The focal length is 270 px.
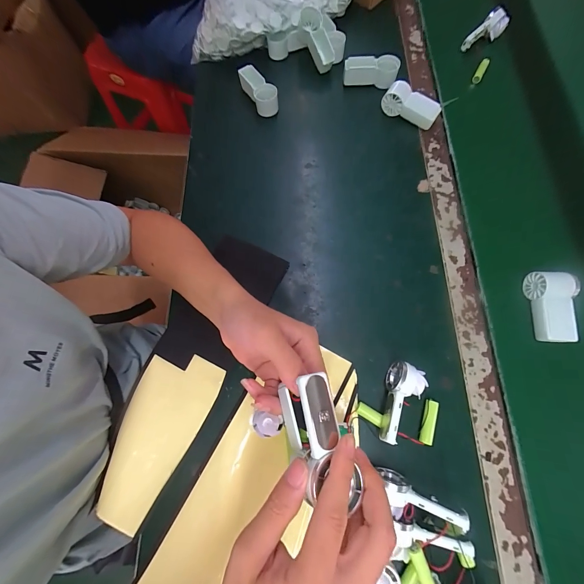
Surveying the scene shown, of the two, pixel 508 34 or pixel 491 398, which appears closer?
pixel 491 398

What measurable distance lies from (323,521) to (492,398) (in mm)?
297

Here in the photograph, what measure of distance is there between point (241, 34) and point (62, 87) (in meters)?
1.19

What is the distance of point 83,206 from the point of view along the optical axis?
30.9cm

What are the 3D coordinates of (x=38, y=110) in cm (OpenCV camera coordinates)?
(-104.0, -74.2, 112.6)

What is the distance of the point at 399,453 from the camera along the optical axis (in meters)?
0.33

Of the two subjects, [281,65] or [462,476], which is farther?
[281,65]

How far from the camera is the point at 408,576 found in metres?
0.29

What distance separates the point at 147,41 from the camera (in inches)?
29.53

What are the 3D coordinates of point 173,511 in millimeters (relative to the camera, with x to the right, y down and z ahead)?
(-139, 257, 322)

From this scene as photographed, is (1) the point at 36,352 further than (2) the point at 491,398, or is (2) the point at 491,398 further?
(2) the point at 491,398

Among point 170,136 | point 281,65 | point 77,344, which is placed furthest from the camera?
point 170,136

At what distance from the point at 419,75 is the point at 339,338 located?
517 mm

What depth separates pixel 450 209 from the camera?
427 mm

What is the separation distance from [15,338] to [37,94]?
1437mm

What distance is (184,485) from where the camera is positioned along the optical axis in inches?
12.99

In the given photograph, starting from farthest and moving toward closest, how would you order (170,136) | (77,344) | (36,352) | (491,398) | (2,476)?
(170,136)
(491,398)
(77,344)
(36,352)
(2,476)

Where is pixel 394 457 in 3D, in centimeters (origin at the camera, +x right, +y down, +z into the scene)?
(12.2, 19.9, 33.0)

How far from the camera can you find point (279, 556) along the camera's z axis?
0.18 m

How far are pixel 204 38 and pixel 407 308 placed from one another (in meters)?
0.58

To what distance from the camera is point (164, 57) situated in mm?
768

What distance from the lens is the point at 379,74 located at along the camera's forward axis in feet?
1.56

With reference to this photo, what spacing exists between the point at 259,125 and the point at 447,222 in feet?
1.49
